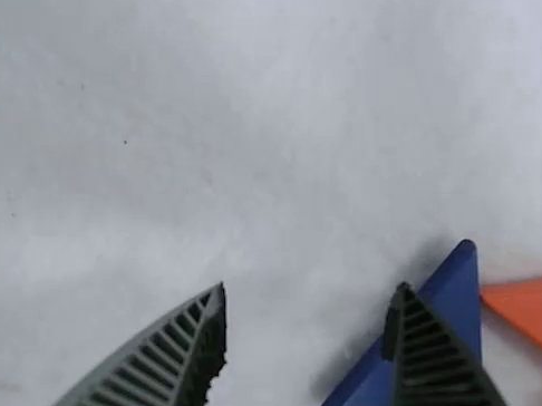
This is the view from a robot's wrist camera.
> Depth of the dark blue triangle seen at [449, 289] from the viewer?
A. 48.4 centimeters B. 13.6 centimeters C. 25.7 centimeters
B.
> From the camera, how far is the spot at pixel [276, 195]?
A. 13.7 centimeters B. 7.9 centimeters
A.
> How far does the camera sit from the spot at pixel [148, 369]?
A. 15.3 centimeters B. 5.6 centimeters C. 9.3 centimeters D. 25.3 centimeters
C.
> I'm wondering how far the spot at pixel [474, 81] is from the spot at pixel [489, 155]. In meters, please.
0.020 meters
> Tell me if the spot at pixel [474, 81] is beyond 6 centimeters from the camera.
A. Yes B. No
A.
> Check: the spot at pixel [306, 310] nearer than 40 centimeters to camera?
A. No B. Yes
B.
